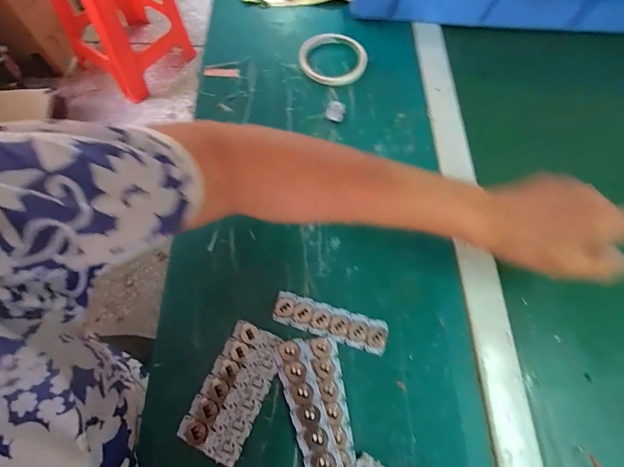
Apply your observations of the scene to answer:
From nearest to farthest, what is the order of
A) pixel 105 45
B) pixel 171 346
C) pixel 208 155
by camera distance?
pixel 208 155
pixel 171 346
pixel 105 45

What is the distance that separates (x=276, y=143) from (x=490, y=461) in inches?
12.78

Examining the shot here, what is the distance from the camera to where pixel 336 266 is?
1.220ft

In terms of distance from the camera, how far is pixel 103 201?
19.0 cm

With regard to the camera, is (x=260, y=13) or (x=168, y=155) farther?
(x=260, y=13)

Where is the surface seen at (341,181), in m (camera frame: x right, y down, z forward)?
(0.024, -0.043, 0.297)

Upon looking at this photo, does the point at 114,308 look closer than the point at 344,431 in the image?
No

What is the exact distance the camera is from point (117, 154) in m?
0.204

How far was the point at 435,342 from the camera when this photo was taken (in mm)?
348

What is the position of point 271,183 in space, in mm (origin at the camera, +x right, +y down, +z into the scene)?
(-35, -42, 296)

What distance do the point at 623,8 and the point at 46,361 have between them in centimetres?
76.7

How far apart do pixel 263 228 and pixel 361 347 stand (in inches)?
6.10

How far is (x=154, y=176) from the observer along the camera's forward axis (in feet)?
0.707

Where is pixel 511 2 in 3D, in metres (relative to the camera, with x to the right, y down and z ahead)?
(0.270, -0.317, 0.498)

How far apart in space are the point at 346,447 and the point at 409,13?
0.545m

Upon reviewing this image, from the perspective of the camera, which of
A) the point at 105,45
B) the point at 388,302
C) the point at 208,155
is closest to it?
the point at 208,155

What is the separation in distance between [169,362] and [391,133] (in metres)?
0.356

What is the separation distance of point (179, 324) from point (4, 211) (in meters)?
0.212

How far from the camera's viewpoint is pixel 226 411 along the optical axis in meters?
0.305

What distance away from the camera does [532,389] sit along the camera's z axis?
1.157 ft

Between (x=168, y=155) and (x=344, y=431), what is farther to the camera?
(x=344, y=431)

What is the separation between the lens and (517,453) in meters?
0.320

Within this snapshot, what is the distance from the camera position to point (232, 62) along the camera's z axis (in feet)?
1.565
